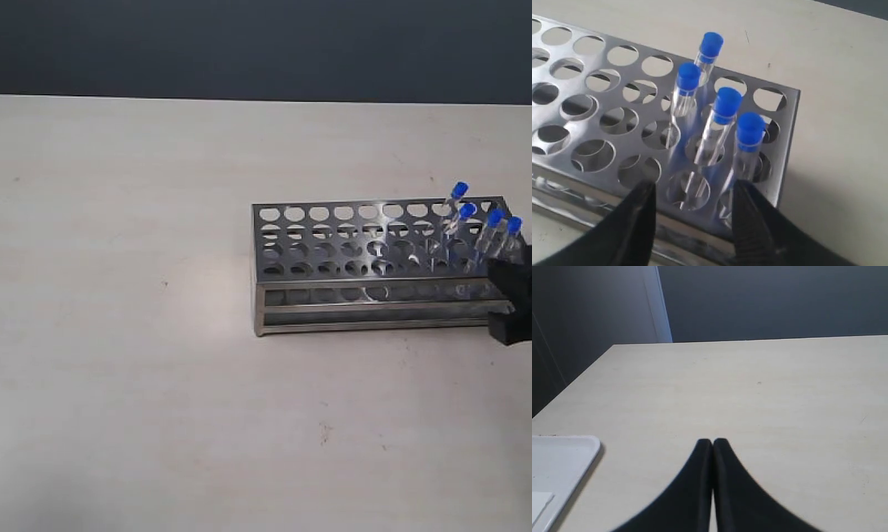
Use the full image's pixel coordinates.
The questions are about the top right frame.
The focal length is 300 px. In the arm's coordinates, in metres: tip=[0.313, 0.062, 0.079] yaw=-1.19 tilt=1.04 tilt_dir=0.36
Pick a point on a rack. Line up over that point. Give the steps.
Rack: at (575, 91)
Where the gripper would land: (692, 221)
Offset right in the picture ≈ -0.069 m
Offset up in the picture ≈ 0.074 m
Picture right, in the arm's axes = (cos(yaw), sin(yaw)) = (cos(-1.19), sin(-1.19)) = (0.372, -0.928)
Picture up, in the arm's axes = (-sin(yaw), cos(yaw)) = (0.928, 0.372)
Move = offset right * picture right + offset up * picture up = -0.069 * (0.372, -0.928) + 0.074 * (0.928, 0.372) = (0.043, 0.092) m
Target = tip + move = (0.313, 0.062) + (0.043, 0.092) = (0.356, 0.154) m
Distance to move = sqrt(0.043^2 + 0.092^2) = 0.102 m
Lined up already (within 0.02 m)? 0.102 >= 0.02, so no
